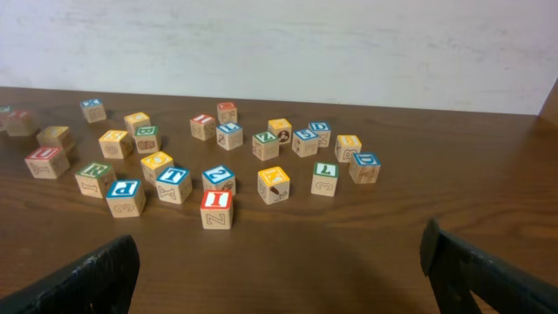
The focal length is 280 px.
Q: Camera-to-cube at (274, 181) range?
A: 32.9 cm.
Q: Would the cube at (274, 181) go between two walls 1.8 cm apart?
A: No.
